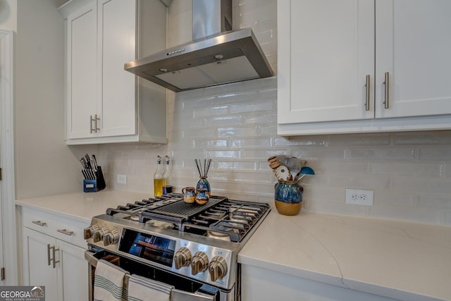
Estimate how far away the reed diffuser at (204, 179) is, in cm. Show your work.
Opposite edges: (210, 159), (208, 196)
Actual span ≈ 28.4 cm
Span in the image = √((210 - 208)² + (196 - 159)²) = 37 px
Focal length ≈ 190 px
Depth = focal length · actual span / span in the image = 190 · 28.4 / 37 = 145.8 cm
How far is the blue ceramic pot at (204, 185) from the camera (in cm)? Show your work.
Opposite edges: (200, 177), (210, 196)
Actual span ≈ 14.3 cm
Span in the image = √((210 - 200)² + (196 - 177)²) = 21 px
Depth = focal length · actual span / span in the image = 190 · 14.3 / 21 = 129.4 cm
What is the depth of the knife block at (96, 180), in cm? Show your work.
Opposite edges: (97, 166), (97, 191)
Actual span ≈ 24.5 cm
Span in the image = 191 - 166 = 25 px
Depth = focal length · actual span / span in the image = 190 · 24.5 / 25 = 186.2 cm
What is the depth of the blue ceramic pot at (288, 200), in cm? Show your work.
Opposite edges: (288, 181), (288, 216)
Actual span ≈ 20.4 cm
Span in the image = 216 - 181 = 35 px
Depth = focal length · actual span / span in the image = 190 · 20.4 / 35 = 110.7 cm
